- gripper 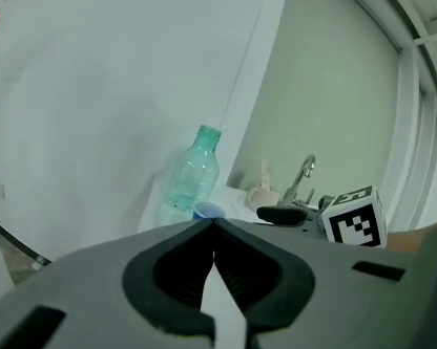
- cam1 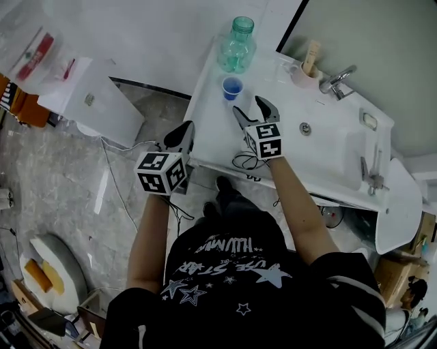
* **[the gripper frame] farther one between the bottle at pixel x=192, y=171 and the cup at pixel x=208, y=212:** bottle
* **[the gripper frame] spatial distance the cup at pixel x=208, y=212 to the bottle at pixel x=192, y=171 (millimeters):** 117
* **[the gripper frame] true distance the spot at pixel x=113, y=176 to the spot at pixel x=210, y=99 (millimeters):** 454
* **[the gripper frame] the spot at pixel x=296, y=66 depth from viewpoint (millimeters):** 679
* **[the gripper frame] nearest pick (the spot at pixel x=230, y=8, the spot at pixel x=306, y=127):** spot at pixel x=230, y=8
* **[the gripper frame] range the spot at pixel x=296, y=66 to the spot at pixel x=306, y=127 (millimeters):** 342
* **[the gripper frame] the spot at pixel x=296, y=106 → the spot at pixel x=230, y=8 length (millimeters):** 574
